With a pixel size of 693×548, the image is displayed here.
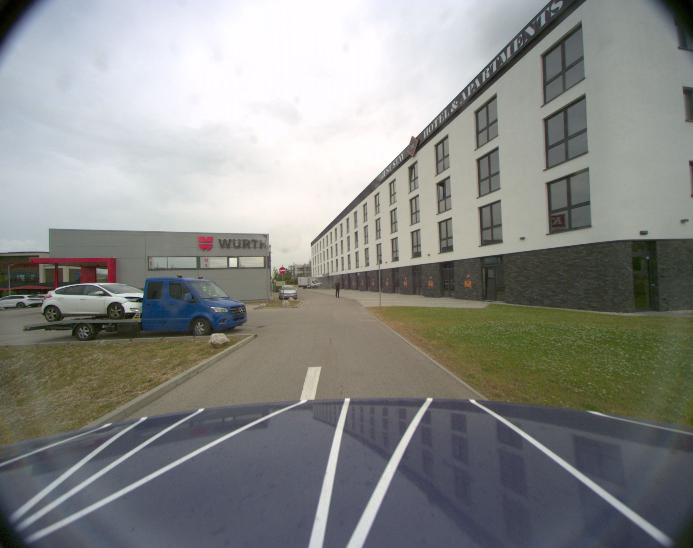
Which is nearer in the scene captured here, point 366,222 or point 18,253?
point 366,222

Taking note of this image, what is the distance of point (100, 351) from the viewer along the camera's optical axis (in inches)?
311

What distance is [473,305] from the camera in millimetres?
14492

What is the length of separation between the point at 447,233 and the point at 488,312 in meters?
8.83

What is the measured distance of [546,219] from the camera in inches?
471

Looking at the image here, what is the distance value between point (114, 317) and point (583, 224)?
19.5m

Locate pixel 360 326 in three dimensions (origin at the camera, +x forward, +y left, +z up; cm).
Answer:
(997, -52, -203)

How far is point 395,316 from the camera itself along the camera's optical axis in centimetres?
1198

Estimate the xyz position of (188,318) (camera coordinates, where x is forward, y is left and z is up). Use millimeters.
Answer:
(8593, 5629, -1466)

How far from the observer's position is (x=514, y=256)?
13.6m

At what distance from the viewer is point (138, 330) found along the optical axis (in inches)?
345

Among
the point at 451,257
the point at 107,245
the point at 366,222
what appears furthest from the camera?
the point at 366,222

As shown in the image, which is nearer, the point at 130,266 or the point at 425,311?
the point at 425,311

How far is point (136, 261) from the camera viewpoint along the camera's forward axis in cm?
2089

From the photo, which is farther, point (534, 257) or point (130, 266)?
point (130, 266)

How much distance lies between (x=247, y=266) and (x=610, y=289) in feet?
80.8

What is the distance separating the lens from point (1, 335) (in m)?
11.9

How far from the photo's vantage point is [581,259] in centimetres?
1066

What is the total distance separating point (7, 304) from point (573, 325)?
54.6 metres

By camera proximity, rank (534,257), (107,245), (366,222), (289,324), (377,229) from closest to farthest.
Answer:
(289,324) → (534,257) → (107,245) → (377,229) → (366,222)

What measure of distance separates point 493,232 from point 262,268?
64.5 ft

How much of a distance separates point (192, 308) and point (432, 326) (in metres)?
8.60

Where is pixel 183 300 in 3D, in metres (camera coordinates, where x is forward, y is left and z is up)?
(8.43, 5.71, -0.81)
